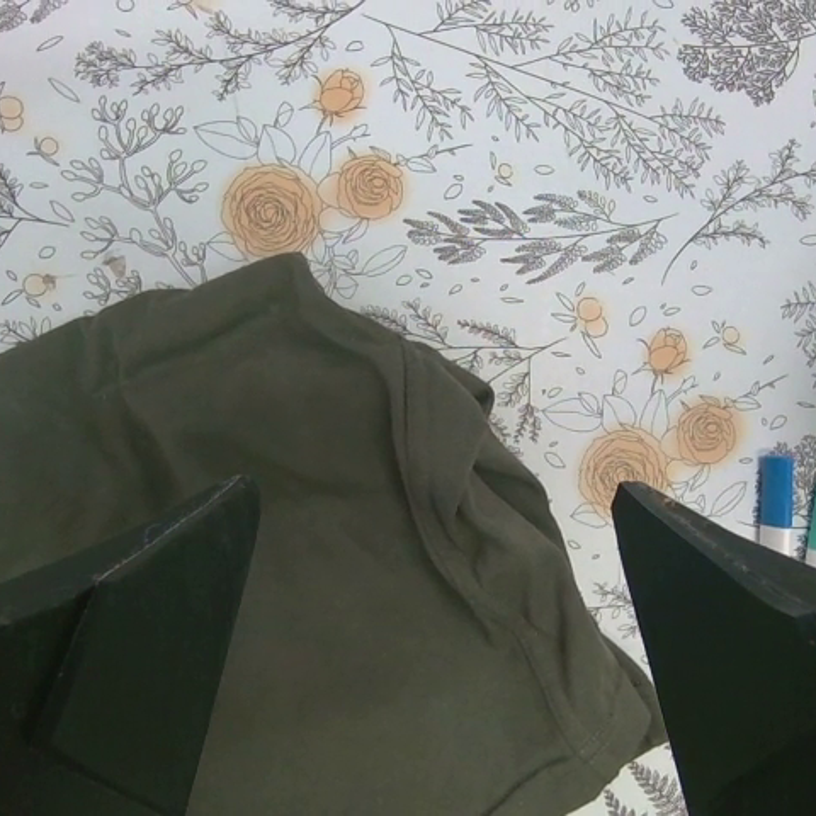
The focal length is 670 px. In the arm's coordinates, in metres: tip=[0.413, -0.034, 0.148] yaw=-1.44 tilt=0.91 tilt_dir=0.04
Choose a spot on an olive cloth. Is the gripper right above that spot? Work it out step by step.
Olive cloth: pixel (422, 663)
Going straight down, the gripper lands at: (410, 471)
Gap right in the image: about 0.005 m
Gap up in the image: about -0.073 m
Image right, in the arm's axes = (cos(yaw), sin(yaw)) = (cos(-1.44), sin(-1.44)) = (0.130, -0.991)
Image up, in the arm's axes = (-sin(yaw), cos(yaw)) = (0.991, 0.130)
Move = gap right * image right + gap up * image up = 0.005 * (0.130, -0.991) + (-0.073) * (0.991, 0.130) = (-0.072, -0.014) m
Target = tip + move = (0.413, -0.034) + (-0.072, -0.014) = (0.341, -0.048) m
Distance to move = sqrt((-0.072)^2 + (-0.014)^2) = 0.073 m
Lined up (within 0.02 m)? 0.073 >= 0.02, so no
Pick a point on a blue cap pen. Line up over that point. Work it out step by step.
Blue cap pen: pixel (777, 468)
Going straight down, the gripper lands at: (410, 471)
Gap right in the image: about 0.159 m
Gap up in the image: about -0.002 m
Image right, in the arm's axes = (cos(yaw), sin(yaw)) = (cos(-1.44), sin(-1.44)) = (0.130, -0.991)
Image up, in the arm's axes = (-sin(yaw), cos(yaw)) = (0.991, 0.130)
Move = gap right * image right + gap up * image up = 0.159 * (0.130, -0.991) + (-0.002) * (0.991, 0.130) = (0.019, -0.158) m
Target = tip + move = (0.413, -0.034) + (0.019, -0.158) = (0.432, -0.192) m
Distance to move = sqrt(0.019^2 + (-0.158)^2) = 0.159 m
Lined up before the move (within 0.02 m)? 0.159 >= 0.02, so no
